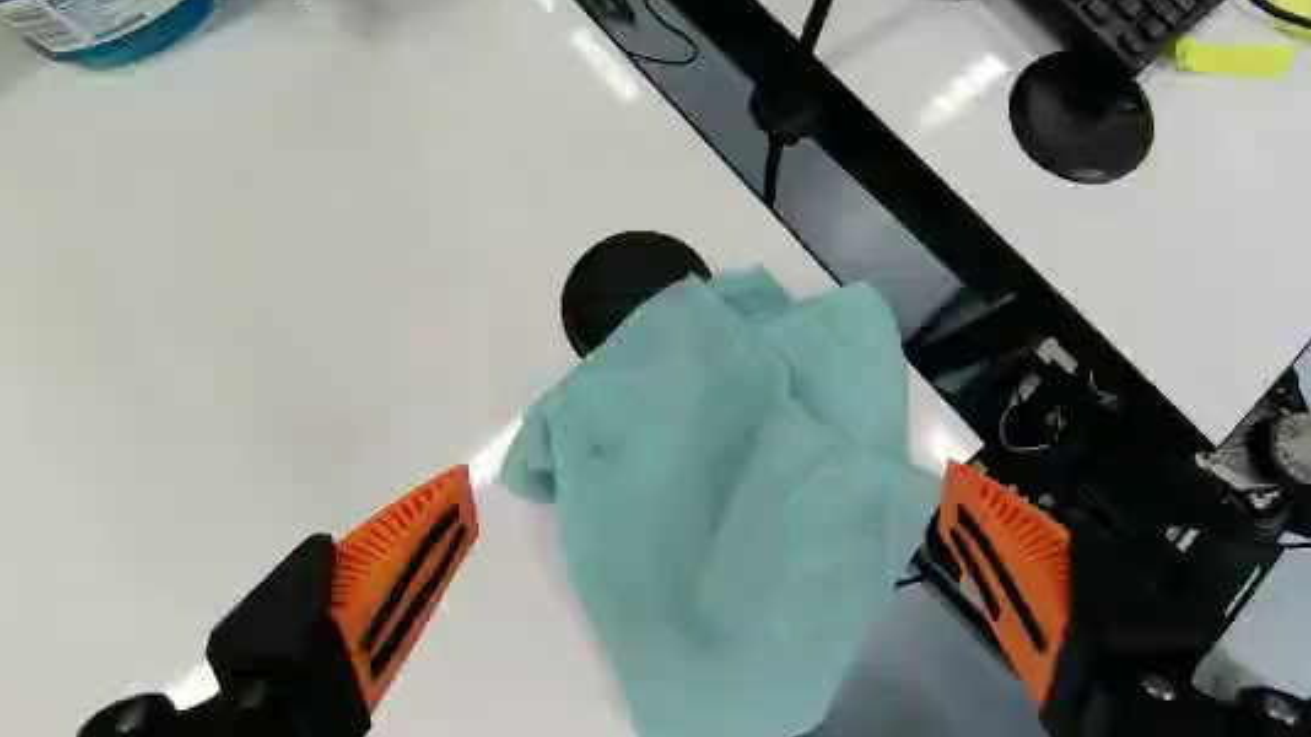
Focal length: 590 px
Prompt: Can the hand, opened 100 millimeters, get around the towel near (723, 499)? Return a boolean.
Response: False

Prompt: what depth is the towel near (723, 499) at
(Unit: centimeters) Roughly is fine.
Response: 28 centimeters

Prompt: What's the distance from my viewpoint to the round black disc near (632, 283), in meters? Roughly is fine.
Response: 0.33 meters

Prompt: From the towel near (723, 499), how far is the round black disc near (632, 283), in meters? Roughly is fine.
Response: 0.13 meters

